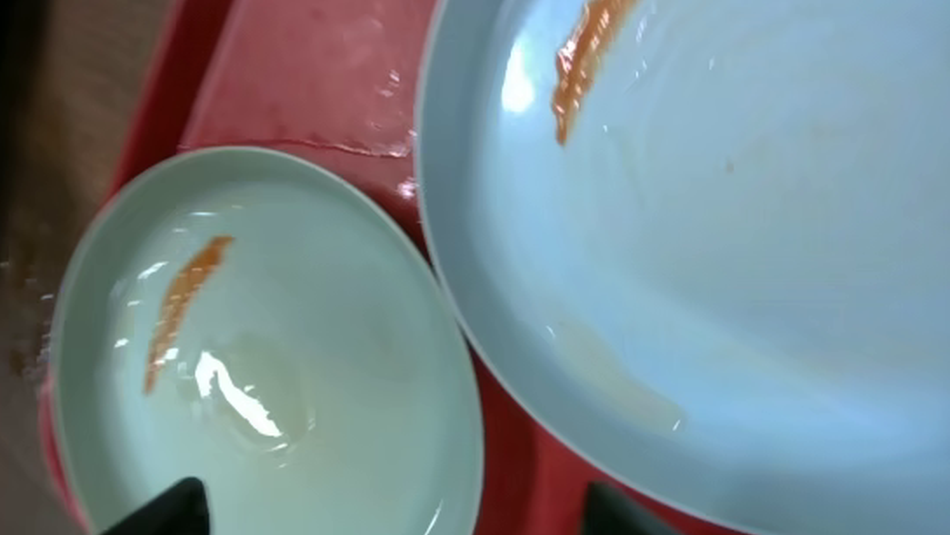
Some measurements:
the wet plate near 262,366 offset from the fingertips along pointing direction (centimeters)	11.4
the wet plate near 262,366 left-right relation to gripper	left
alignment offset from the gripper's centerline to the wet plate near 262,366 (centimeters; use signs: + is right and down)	[-5.1, 4.3]
